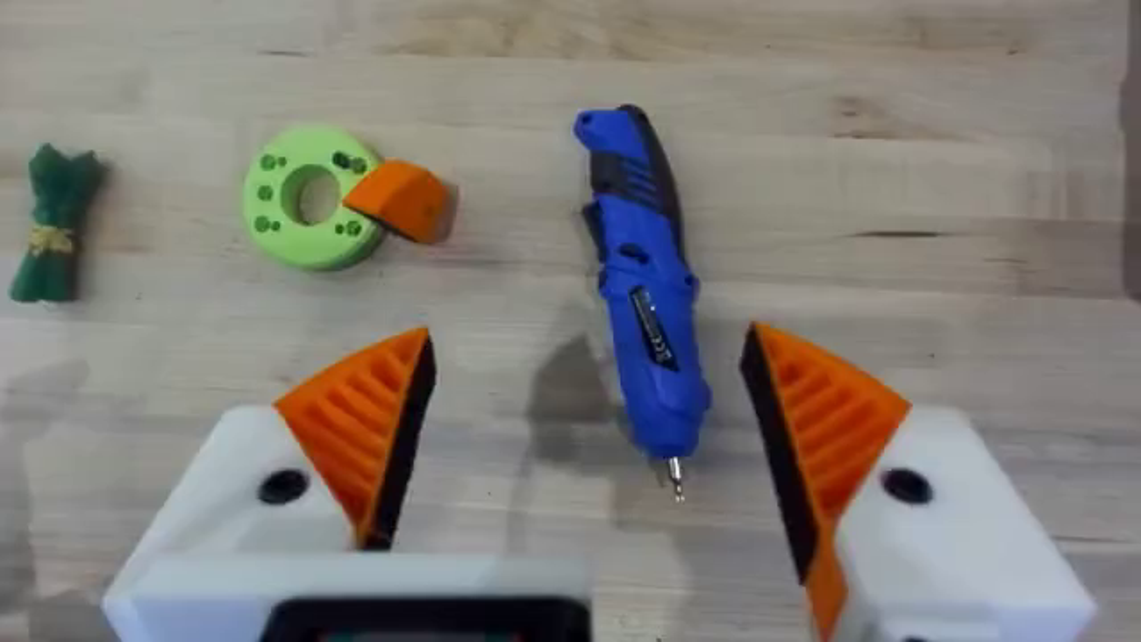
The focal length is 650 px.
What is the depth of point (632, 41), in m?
0.411
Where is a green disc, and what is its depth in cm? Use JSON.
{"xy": [311, 150], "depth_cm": 39.8}
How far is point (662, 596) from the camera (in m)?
0.383
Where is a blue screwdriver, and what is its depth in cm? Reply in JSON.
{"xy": [632, 213], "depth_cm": 36.4}
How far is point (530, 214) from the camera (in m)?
0.406
